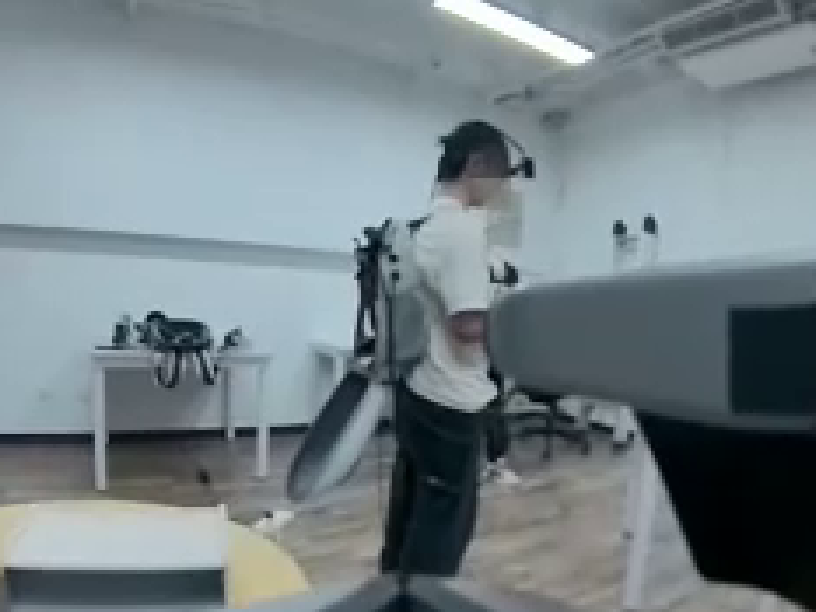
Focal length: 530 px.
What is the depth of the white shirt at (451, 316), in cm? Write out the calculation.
True size ≈ 58.1 cm
Edges: (451, 197), (451, 407)
Size in pixels = 407 − 197 = 210 px
Depth = focal length × true size ÷ size in pixels = 530 × 58.1 ÷ 210 = 146.6 cm
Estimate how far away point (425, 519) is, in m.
1.417
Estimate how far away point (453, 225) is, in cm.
139.9
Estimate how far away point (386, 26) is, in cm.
333.9
